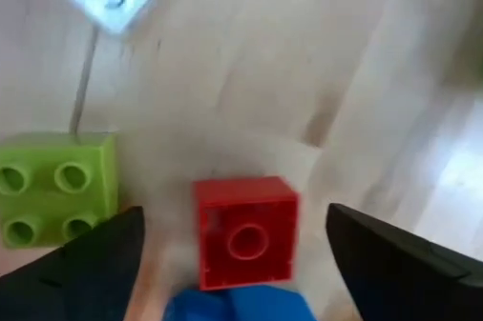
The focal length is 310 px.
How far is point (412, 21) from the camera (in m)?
0.11
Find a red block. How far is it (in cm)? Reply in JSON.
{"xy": [247, 206], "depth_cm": 9.9}
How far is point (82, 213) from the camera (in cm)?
9.1
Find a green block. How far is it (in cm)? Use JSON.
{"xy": [52, 170], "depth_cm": 8.7}
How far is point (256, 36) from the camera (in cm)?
10.3
